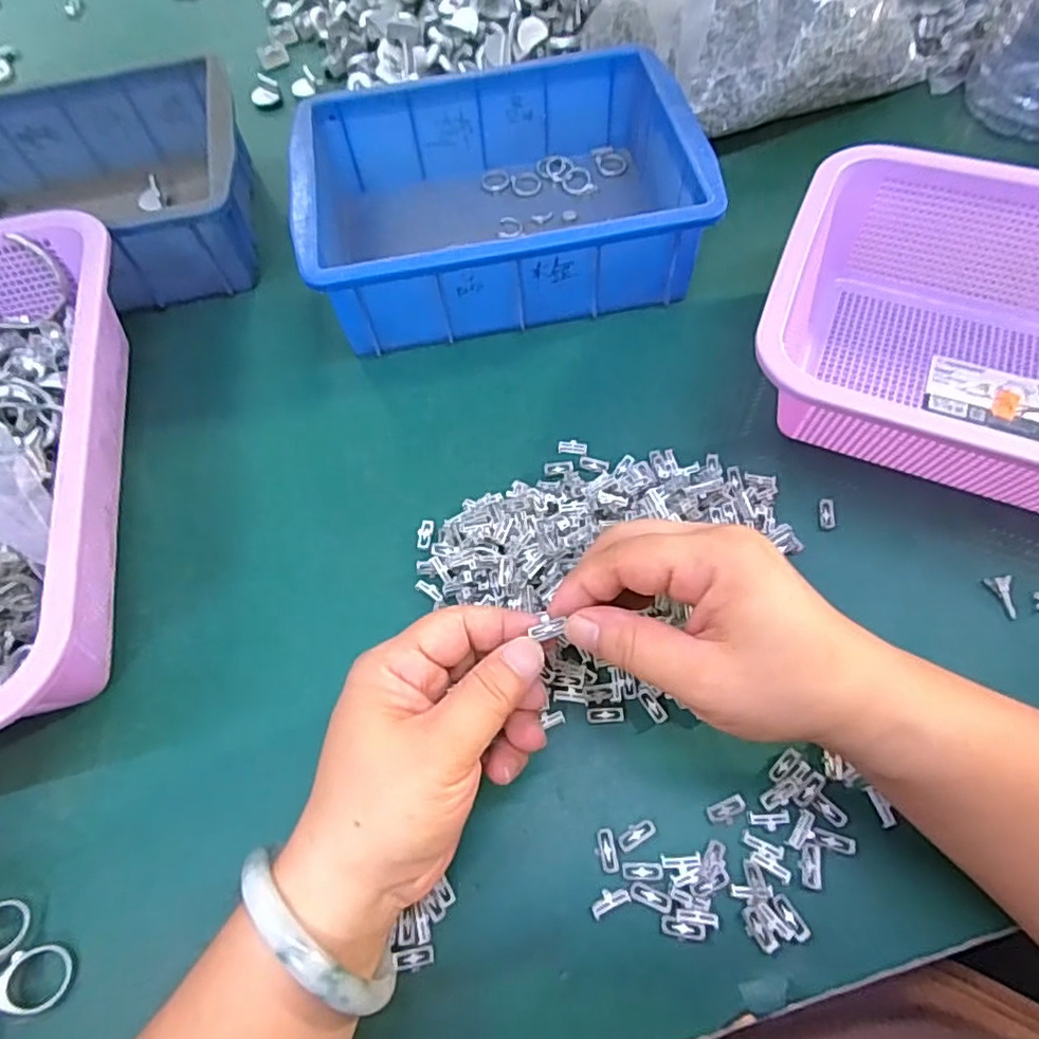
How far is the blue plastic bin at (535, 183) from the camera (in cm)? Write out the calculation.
Endpoints: (292, 235), (718, 160)
Real span ~ 28.4 cm
Span in pixels = sqrt((718 - 292)**2 + (235 - 160)**2) = 433 px
Focal length ~ 650 px
Depth = focal length * real span / span in pixels = 650 * 28.4 / 433 = 42.6 cm
